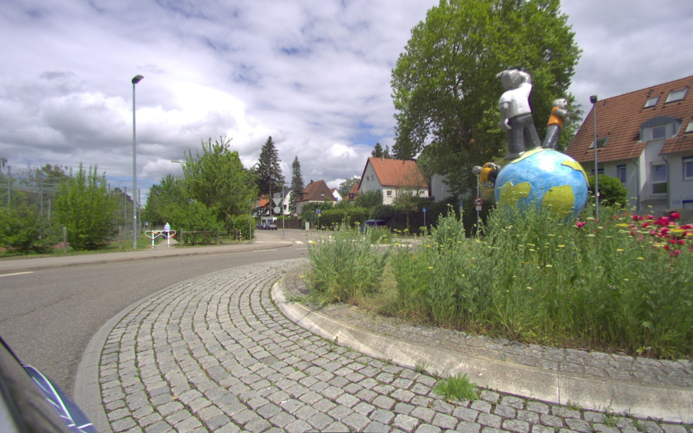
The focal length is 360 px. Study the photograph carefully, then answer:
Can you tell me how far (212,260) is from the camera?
14.9 meters

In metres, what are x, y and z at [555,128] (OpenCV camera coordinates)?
(4.85, -1.90, 8.14)

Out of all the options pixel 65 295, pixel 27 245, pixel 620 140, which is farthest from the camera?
pixel 620 140

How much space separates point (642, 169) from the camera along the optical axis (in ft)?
81.8

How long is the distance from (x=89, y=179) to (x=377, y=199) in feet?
142

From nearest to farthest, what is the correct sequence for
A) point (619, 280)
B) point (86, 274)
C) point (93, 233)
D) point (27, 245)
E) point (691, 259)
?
point (691, 259), point (619, 280), point (86, 274), point (27, 245), point (93, 233)

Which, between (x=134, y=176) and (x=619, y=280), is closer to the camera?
(x=619, y=280)

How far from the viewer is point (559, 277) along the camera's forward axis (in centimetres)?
412

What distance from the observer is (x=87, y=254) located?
614 inches

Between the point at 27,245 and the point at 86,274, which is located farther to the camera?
the point at 27,245

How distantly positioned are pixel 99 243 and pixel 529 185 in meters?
18.1

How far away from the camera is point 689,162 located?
22.8m

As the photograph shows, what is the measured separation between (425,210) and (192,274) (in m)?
27.0

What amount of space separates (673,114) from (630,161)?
4288 mm

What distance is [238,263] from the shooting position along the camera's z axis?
13.2 m

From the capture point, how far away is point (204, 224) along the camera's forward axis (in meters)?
22.0

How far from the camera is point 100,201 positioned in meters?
15.9

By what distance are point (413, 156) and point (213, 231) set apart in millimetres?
27093

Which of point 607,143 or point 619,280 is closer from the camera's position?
point 619,280

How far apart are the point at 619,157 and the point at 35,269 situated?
109 ft

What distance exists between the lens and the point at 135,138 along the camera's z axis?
17.7m

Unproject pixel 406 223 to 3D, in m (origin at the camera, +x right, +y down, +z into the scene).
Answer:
(7.31, 0.88, 40.18)

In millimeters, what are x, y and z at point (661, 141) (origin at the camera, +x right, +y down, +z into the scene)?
(21781, -4849, 24506)
